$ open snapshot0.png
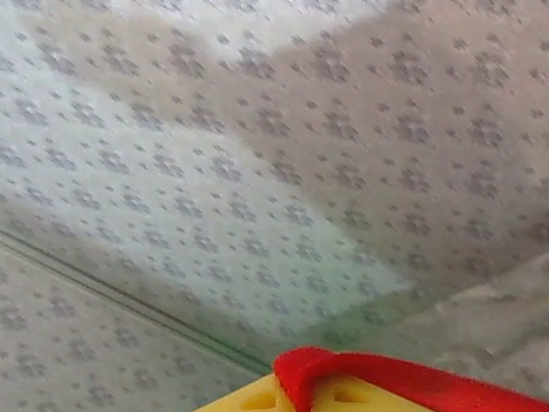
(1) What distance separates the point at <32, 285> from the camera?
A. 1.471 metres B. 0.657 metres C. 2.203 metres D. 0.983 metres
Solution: D
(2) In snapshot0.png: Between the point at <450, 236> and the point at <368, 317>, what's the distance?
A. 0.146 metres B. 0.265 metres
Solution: B
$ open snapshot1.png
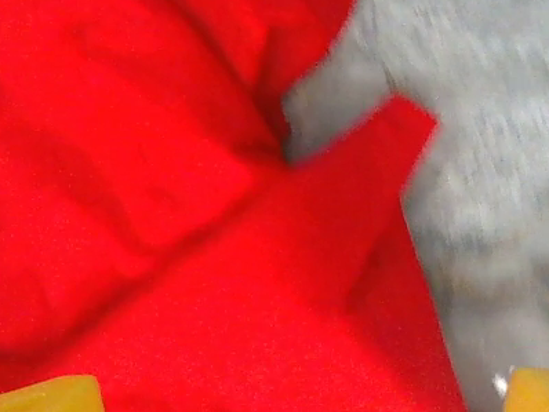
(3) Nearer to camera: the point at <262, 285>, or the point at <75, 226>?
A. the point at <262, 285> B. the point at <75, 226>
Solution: A
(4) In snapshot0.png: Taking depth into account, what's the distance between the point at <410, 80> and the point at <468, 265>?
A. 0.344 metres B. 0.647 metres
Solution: A
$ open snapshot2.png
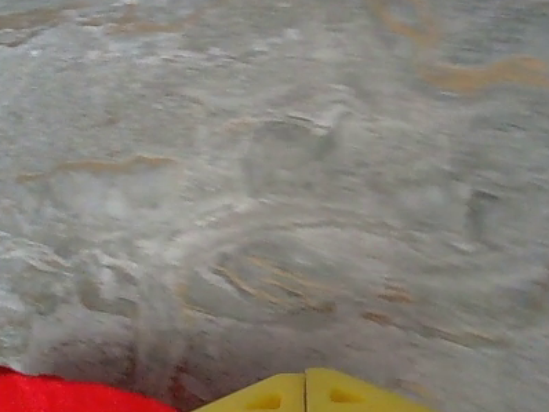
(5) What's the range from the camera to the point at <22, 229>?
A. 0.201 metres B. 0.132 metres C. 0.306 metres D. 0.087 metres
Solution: A
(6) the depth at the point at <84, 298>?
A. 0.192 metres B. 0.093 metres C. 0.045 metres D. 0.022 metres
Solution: A
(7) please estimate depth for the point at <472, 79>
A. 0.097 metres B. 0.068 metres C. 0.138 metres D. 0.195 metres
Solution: C
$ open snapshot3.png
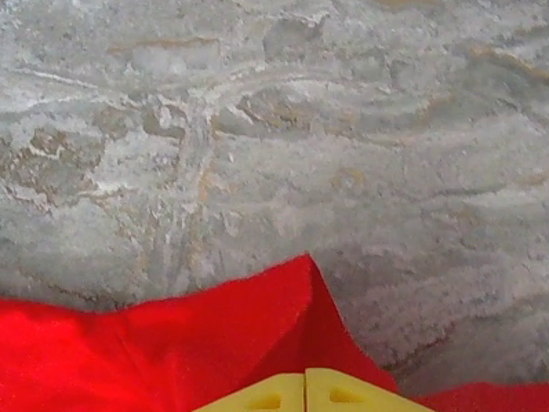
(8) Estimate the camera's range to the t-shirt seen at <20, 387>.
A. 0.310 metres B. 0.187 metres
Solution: A
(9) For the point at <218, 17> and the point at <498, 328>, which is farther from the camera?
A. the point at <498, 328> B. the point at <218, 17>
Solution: B
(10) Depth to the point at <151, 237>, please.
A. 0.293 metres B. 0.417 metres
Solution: A
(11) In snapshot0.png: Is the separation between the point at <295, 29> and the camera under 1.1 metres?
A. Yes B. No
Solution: A
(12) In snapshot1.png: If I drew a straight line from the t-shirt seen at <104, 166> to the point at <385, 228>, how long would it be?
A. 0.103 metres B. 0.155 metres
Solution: A
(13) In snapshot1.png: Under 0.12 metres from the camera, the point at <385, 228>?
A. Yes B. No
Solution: B
